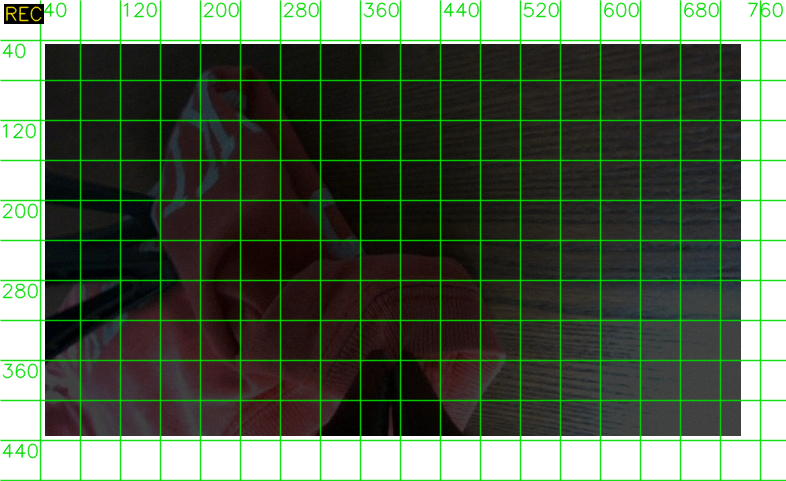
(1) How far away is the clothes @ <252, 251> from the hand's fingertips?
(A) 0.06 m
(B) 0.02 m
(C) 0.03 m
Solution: (A)
